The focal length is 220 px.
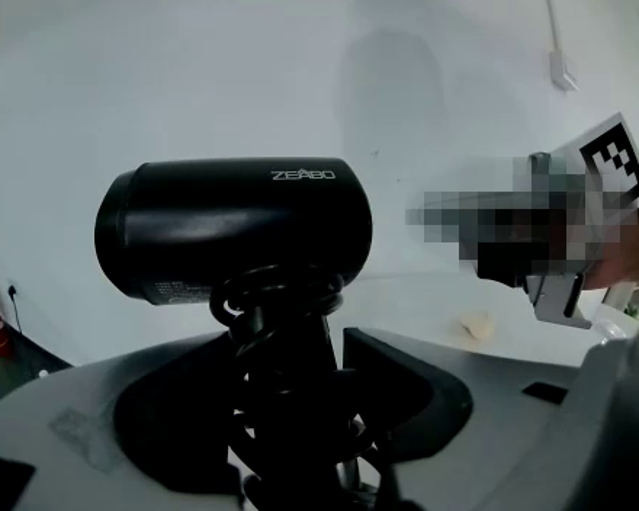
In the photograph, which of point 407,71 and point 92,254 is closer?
point 407,71

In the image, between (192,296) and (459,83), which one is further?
(459,83)

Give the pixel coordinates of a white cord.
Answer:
(555, 31)

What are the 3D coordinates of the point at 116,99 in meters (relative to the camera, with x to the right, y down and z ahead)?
(-0.398, -0.303, 0.255)

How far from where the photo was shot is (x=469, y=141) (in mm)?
361

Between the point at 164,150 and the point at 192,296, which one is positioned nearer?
the point at 192,296

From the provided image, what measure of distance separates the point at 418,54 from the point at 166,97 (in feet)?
1.57

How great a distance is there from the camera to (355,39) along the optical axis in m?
0.28

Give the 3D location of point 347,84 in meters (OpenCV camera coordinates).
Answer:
(0.058, -0.290, 0.311)

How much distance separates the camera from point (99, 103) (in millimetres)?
248

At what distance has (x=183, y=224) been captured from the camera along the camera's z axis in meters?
0.08

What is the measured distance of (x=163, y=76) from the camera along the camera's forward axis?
25.8 centimetres

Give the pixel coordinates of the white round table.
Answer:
(154, 388)

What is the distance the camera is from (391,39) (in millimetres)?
279

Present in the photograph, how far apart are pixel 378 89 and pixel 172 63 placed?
385mm

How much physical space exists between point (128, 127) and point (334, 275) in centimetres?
48.7

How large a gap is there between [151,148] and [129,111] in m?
0.10

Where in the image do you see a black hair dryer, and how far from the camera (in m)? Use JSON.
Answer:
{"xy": [234, 227], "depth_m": 0.090}

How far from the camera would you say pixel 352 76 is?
30.5 centimetres

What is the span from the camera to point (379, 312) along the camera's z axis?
1.421 feet
